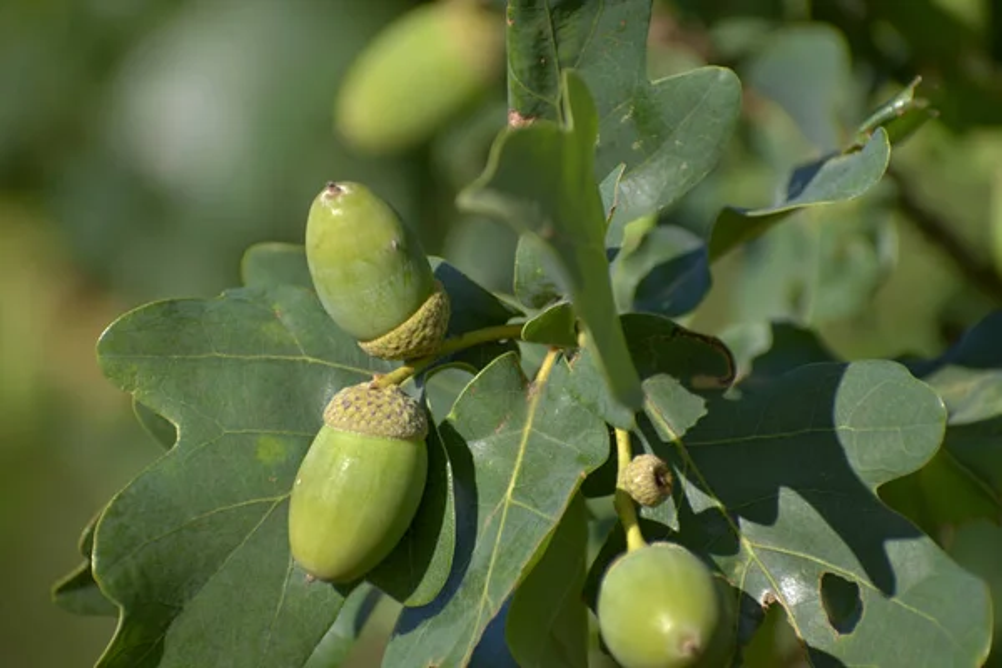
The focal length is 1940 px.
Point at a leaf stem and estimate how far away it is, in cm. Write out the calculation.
Position in the image: (446, 351)
Endpoints: (373, 384), (520, 323)
Size in pixels = sqrt((520 - 373)^2 + (384 - 323)^2) = 159 px
True size ≈ 2.4 cm
Distance = focal length * true size / size in pixels = 1940 * 2.4 / 159 = 29.3 cm
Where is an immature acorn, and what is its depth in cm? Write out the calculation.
Position in the image: (358, 483)
Endpoints: (323, 578), (394, 386)
Size in pixels = sqrt((394 - 323)^2 + (578 - 386)^2) = 205 px
True size ≈ 2.9 cm
Distance = focal length * true size / size in pixels = 1940 * 2.9 / 205 = 27.4 cm
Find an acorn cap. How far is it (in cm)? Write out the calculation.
Position in the image: (376, 413)
Endpoints: (328, 404), (426, 421)
Size in pixels = sqrt((426 - 328)^2 + (421 - 404)^2) = 99 px
True size ≈ 1.4 cm
Distance = focal length * true size / size in pixels = 1940 * 1.4 / 99 = 27.4 cm
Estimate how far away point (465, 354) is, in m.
0.304
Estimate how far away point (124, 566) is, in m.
0.282
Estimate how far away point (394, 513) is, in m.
0.277
